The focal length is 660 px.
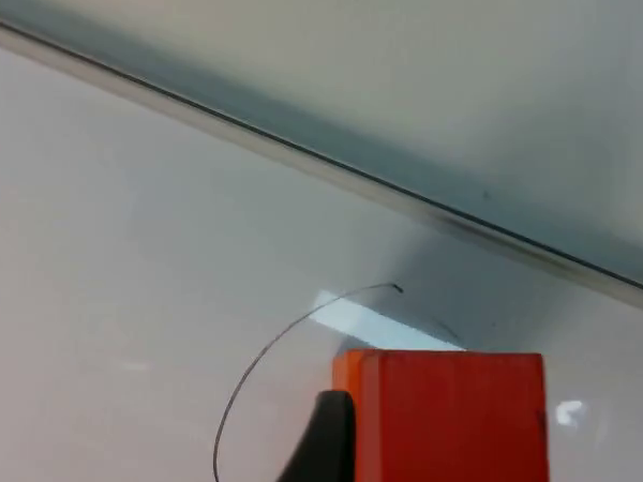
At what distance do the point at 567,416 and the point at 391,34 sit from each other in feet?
0.636

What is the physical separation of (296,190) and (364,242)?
39mm

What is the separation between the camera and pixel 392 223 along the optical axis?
0.298 meters

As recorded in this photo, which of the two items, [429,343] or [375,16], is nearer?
[429,343]

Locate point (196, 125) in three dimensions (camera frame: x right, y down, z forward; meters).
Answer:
(-0.056, -0.052, 0.300)

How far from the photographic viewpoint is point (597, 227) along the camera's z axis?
30.8cm

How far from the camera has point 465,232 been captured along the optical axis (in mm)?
300

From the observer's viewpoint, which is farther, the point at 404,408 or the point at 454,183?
the point at 454,183

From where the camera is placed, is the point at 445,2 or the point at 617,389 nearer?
the point at 617,389

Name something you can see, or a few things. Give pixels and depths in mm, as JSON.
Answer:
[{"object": "red cube", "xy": [450, 423], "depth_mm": 187}]

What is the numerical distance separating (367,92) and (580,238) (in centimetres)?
12.1

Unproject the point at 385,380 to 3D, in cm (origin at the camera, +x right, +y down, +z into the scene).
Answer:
(1.8, 4.0, 18.8)

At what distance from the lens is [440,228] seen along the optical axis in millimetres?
299

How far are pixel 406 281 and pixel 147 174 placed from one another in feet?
0.410

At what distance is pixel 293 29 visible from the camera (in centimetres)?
31.7

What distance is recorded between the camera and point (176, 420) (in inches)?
10.96

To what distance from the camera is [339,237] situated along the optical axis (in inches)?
11.63

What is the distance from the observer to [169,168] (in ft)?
0.970
